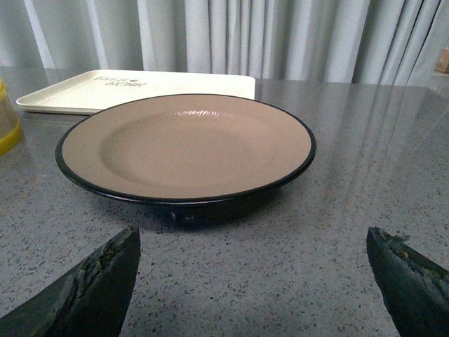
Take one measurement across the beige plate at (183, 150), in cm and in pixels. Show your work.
True span ≈ 20.6 cm
Edges: (56, 150), (315, 150)
Span in pixels = 315 - 56 = 259 px
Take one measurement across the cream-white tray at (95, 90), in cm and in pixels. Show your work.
True span ≈ 44.1 cm
Edges: (18, 99), (251, 77)
Span in pixels = √((251 - 18)² + (99 - 77)²) = 234 px
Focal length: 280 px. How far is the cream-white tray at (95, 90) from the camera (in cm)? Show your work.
Depth = focal length · true span / span in pixels = 280 · 44.1 / 234 = 52.8 cm
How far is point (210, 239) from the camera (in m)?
0.204
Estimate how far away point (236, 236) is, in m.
0.207
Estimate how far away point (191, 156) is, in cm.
28.3
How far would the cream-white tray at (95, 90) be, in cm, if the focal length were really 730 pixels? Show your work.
Depth = focal length · true span / span in pixels = 730 · 44.1 / 234 = 137.6 cm
